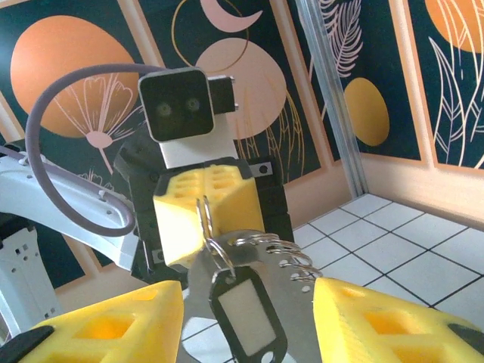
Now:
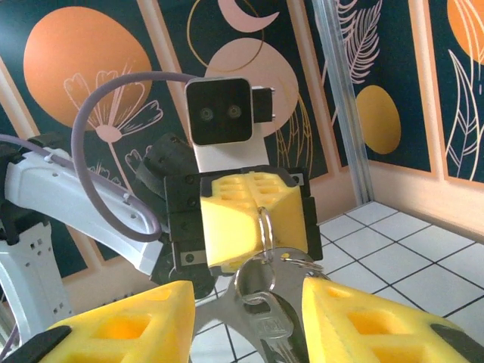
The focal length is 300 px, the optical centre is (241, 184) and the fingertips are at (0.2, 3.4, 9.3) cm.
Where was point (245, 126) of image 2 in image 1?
[205, 119]
